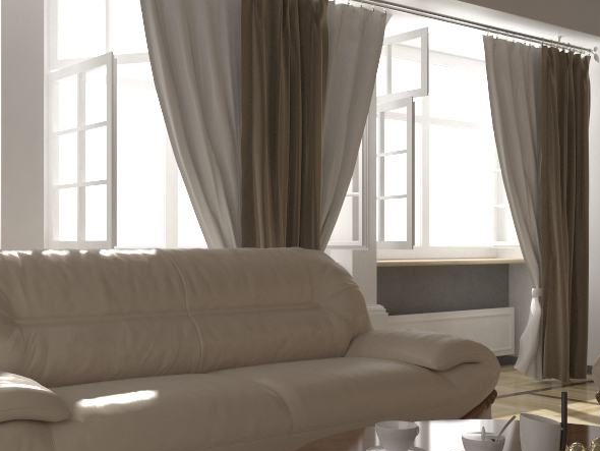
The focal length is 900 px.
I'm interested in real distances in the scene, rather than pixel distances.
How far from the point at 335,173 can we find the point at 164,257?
1598mm

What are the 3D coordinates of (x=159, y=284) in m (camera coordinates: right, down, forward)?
(-0.51, 0.21, 3.26)

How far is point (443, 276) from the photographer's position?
252 inches

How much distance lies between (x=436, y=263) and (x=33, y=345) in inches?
142

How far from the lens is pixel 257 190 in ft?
14.2

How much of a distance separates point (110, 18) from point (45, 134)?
68 centimetres

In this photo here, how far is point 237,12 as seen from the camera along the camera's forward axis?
14.5 feet

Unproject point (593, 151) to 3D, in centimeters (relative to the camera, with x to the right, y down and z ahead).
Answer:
(205, -52, 631)

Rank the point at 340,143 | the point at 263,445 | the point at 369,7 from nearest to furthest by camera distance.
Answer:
1. the point at 263,445
2. the point at 340,143
3. the point at 369,7

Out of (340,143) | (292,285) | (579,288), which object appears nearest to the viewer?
(292,285)

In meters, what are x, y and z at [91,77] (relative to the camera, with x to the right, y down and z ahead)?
(-1.11, -0.79, 4.82)

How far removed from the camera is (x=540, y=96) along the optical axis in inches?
235

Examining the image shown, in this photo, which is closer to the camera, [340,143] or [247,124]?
[247,124]

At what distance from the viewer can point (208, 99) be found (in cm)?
432

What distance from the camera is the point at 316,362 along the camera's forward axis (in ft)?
10.7

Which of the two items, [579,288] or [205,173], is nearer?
[205,173]

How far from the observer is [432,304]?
6.32 metres

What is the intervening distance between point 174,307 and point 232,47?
162 cm

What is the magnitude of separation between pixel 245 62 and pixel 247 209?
705 mm

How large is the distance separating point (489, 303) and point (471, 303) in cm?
21

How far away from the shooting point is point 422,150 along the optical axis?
6.44 meters

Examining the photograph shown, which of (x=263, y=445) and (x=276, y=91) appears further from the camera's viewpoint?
(x=276, y=91)

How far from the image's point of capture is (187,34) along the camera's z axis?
4.21 m
